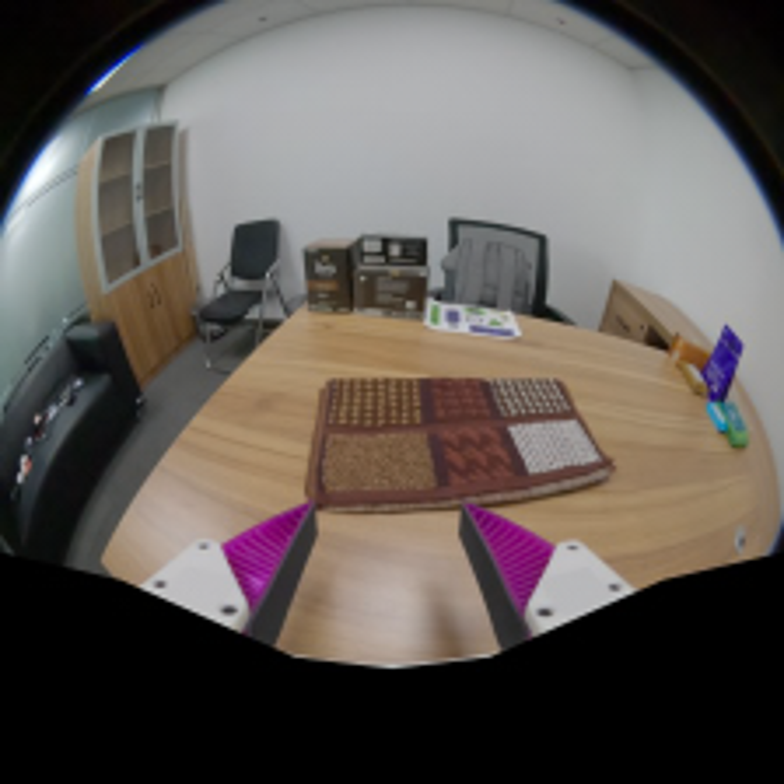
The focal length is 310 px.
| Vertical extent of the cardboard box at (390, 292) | 97 mm |
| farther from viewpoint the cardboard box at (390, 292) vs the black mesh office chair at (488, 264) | the black mesh office chair |
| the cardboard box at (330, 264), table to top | 145 mm |
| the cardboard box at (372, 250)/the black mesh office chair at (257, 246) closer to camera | the cardboard box |
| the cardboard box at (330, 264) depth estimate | 554 mm |
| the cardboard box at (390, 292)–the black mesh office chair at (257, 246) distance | 1527 mm |
